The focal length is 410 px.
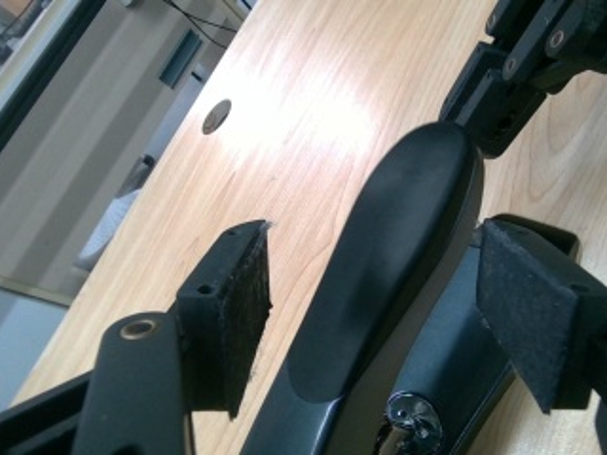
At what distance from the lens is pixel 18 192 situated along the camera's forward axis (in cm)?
130.7

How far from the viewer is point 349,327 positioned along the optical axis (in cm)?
11.8

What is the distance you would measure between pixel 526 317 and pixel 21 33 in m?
2.160

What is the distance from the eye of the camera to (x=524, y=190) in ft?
0.669

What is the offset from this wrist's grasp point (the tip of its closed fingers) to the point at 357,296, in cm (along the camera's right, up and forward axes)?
(-0.2, -1.3, 0.7)

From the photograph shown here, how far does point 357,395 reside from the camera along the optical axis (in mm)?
115

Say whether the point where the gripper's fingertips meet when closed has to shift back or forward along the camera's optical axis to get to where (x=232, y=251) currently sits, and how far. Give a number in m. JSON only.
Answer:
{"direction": "back", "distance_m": 0.023}

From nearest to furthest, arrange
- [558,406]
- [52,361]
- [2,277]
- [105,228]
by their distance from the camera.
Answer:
[558,406]
[52,361]
[2,277]
[105,228]

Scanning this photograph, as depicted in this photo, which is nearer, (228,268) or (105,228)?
(228,268)

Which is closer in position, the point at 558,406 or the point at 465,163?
the point at 558,406

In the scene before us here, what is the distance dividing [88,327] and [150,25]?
139.4cm

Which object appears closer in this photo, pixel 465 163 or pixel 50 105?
pixel 465 163

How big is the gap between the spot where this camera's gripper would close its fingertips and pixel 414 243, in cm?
1.4

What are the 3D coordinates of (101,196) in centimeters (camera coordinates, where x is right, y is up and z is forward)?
(-69.9, 10.8, 147.8)

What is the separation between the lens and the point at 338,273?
114mm

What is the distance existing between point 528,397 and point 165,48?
1692 millimetres

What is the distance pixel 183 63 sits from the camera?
5.050ft

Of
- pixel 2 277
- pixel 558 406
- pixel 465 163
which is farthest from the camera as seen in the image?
pixel 2 277

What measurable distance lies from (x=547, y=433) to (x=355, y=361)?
0.334 ft

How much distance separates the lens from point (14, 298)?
1267 mm

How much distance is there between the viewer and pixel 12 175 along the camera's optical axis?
1.295 metres

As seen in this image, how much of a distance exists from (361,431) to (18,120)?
114.4 cm

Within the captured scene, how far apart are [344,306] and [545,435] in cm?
11.4

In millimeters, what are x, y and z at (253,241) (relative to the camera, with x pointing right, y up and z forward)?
(-11, -3, 95)

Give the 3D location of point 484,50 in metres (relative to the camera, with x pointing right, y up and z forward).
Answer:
(0.070, 0.068, 0.153)

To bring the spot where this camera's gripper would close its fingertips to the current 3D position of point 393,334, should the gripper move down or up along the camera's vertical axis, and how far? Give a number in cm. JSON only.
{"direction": "down", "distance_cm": 2.3}

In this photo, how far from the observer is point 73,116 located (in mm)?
1394
